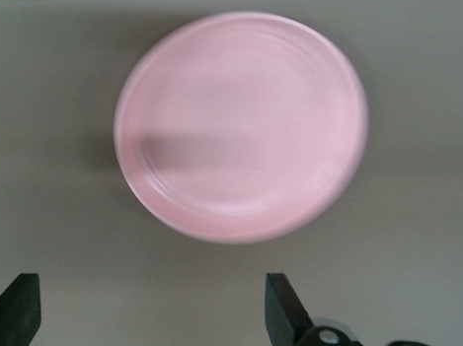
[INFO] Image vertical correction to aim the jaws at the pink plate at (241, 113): up
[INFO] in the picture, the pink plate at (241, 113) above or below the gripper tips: above
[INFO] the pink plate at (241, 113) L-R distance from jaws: 6.3 cm right
